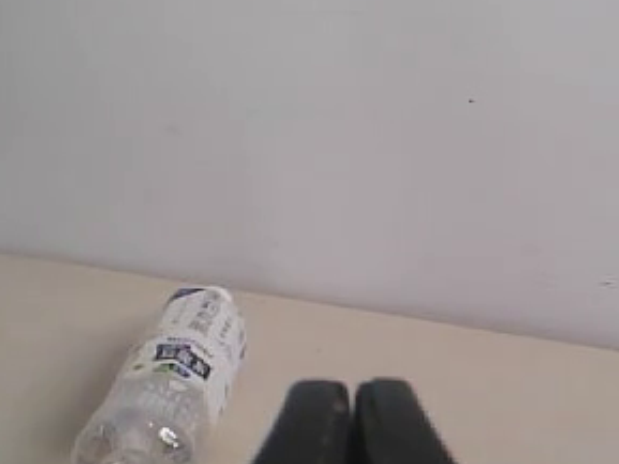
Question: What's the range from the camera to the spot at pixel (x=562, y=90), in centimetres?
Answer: 67.3 cm from the camera.

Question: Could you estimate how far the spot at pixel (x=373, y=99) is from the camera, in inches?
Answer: 28.5 in from the camera.

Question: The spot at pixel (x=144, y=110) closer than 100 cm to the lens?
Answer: yes

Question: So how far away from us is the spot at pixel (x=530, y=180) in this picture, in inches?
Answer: Around 27.8 in.

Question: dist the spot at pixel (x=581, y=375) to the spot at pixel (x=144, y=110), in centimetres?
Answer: About 37.1 cm.

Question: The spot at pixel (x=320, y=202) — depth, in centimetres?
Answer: It's about 77.5 cm away.

